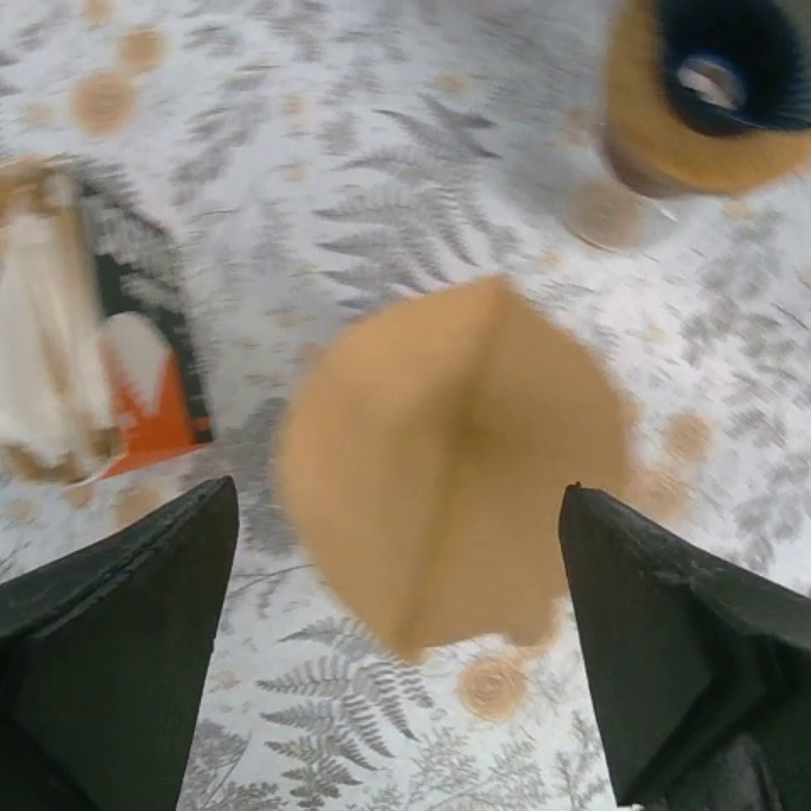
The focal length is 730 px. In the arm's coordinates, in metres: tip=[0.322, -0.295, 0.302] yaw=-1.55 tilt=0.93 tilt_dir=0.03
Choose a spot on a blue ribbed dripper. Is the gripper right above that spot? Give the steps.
Blue ribbed dripper: pixel (774, 63)
Going straight down, the gripper lands at: (407, 484)
Gap right in the image ≈ 0.150 m
Gap up in the image ≈ 0.170 m
Image right, in the arm's axes = (cos(yaw), sin(yaw)) = (cos(-1.55), sin(-1.55)) = (0.021, -1.000)
Image up, in the arm's axes = (-sin(yaw), cos(yaw)) = (1.000, 0.021)
Move = gap right × image right + gap up × image up = 0.150 × (0.021, -1.000) + 0.170 × (1.000, 0.021) = (0.173, -0.146) m
New position = tip + move = (0.322, -0.295) + (0.173, -0.146) = (0.495, -0.441) m
Distance to move = √(0.173² + (-0.146)²) = 0.226 m
Lined up (within 0.02 m)? 0.226 ≥ 0.02, so no
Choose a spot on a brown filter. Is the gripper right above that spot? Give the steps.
Brown filter: pixel (455, 409)
Going straight down, the gripper lands at: (407, 484)
Gap right in the image ≈ 0.018 m
Gap up in the image ≈ 0.028 m
Image right, in the arm's axes = (cos(yaw), sin(yaw)) = (cos(-1.55), sin(-1.55)) = (0.021, -1.000)
Image up, in the arm's axes = (-sin(yaw), cos(yaw)) = (1.000, 0.021)
Move = gap right × image right + gap up × image up = 0.018 × (0.021, -1.000) + 0.028 × (1.000, 0.021) = (0.028, -0.017) m
New position = tip + move = (0.322, -0.295) + (0.028, -0.017) = (0.350, -0.312) m
Distance to move = √(0.028² + (-0.017)²) = 0.033 m
Lined up (within 0.02 m)? 0.033 ≥ 0.02, so no
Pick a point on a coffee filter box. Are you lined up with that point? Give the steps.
Coffee filter box: pixel (78, 375)
Going straight down, the gripper lands at: (407, 484)
Gap right in the image ≈ -0.144 m
Gap up in the image ≈ 0.045 m
Image right, in the arm's axes = (cos(yaw), sin(yaw)) = (cos(-1.55), sin(-1.55)) = (0.021, -1.000)
Image up, in the arm's axes = (-sin(yaw), cos(yaw)) = (1.000, 0.021)
Move = gap right × image right + gap up × image up = -0.144 × (0.021, -1.000) + 0.045 × (1.000, 0.021) = (0.042, 0.145) m
New position = tip + move = (0.322, -0.295) + (0.042, 0.145) = (0.364, -0.150) m
Distance to move = √(0.042² + 0.145²) = 0.151 m
Lined up (within 0.02 m)? 0.151 ≥ 0.02, so no
